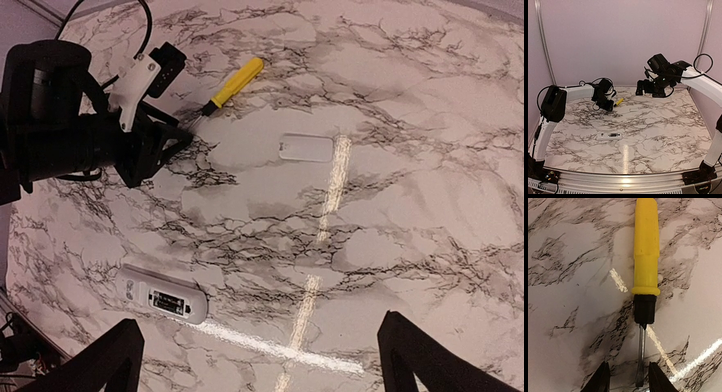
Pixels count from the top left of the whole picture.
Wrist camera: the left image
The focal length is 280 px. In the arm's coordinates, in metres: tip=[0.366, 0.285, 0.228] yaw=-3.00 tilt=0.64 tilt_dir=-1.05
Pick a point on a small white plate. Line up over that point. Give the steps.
Small white plate: pixel (307, 147)
Going straight down, the gripper lands at: (310, 262)
Error right in the picture ≈ 0.000 m
Error up in the picture ≈ 0.129 m
Picture right, in the arm's axes = (cos(yaw), sin(yaw)) = (cos(-3.00), sin(-3.00)) = (-0.990, -0.141)
Picture up, in the arm's axes = (-sin(yaw), cos(yaw)) = (0.141, -0.990)
Move = error right * picture right + error up * picture up = 0.000 * (-0.990, -0.141) + 0.129 * (0.141, -0.990) = (0.018, -0.128) m
Goal = tip + move = (0.366, 0.285) + (0.018, -0.128) = (0.384, 0.157) m
Length of the move = sqrt(0.018^2 + (-0.128)^2) = 0.129 m
Lined up before moving (within 0.02 m)? 0.129 >= 0.02, so no
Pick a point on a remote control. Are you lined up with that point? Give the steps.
Remote control: pixel (159, 297)
Going straight down, the gripper lands at: (310, 262)
Error right in the picture ≈ -0.184 m
Error up in the picture ≈ -0.050 m
Picture right, in the arm's axes = (cos(yaw), sin(yaw)) = (cos(-3.00), sin(-3.00)) = (-0.990, -0.141)
Picture up, in the arm's axes = (-sin(yaw), cos(yaw)) = (0.141, -0.990)
Move = error right * picture right + error up * picture up = -0.184 * (-0.990, -0.141) + (-0.050) * (0.141, -0.990) = (0.175, 0.075) m
Goal = tip + move = (0.366, 0.285) + (0.175, 0.075) = (0.541, 0.360) m
Length of the move = sqrt(0.175^2 + 0.075^2) = 0.190 m
Lined up (within 0.02 m)? 0.190 >= 0.02, so no
